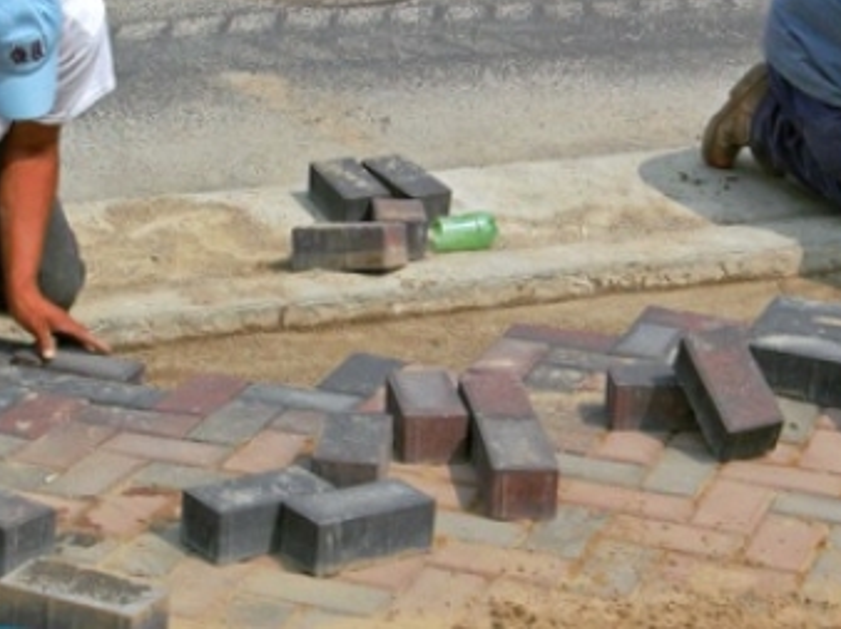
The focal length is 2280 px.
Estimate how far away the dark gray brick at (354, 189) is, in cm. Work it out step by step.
Opposite edges: (309, 193), (391, 193)
True span: about 23.6 cm
Span in pixels = 391 - 309 = 82 px
Depth = focal length * true span / span in pixels = 2280 * 23.6 / 82 = 656.2 cm
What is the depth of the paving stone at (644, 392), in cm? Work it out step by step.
Opposite edges: (605, 407), (690, 408)
True span: about 19.9 cm
Span in pixels = sqrt((690 - 605)^2 + (408 - 407)^2) = 85 px
Depth = focal length * true span / span in pixels = 2280 * 19.9 / 85 = 533.8 cm
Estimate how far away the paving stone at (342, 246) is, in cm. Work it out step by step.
Opposite edges: (291, 246), (407, 246)
True span: about 31.6 cm
Span in pixels = 407 - 291 = 116 px
Depth = focal length * true span / span in pixels = 2280 * 31.6 / 116 = 621.1 cm
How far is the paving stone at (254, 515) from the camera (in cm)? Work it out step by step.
Opposite edges: (180, 517), (331, 487)
True span: about 30.3 cm
Span in pixels = sqrt((331 - 180)^2 + (517 - 487)^2) = 154 px
Depth = focal length * true span / span in pixels = 2280 * 30.3 / 154 = 448.6 cm
